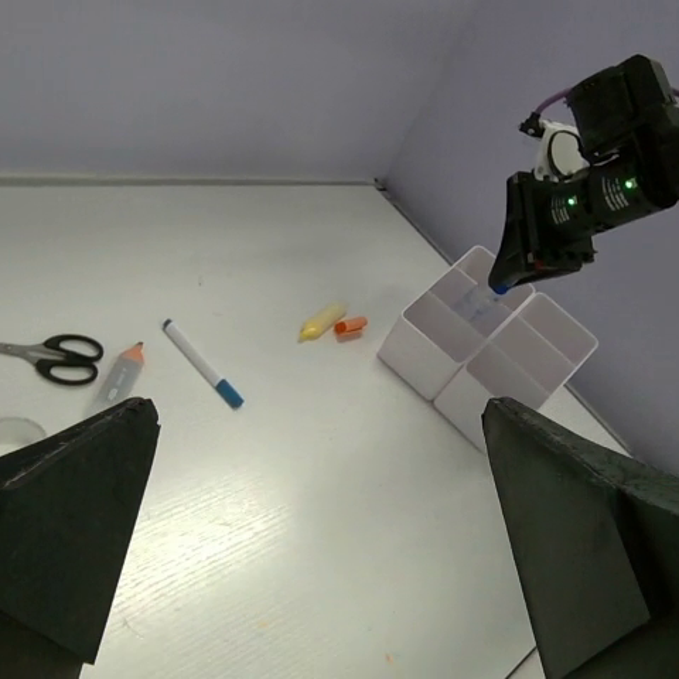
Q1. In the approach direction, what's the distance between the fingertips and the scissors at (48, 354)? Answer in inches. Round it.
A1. 9 inches.

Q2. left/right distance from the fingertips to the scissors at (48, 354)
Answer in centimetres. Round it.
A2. Left 26 centimetres.

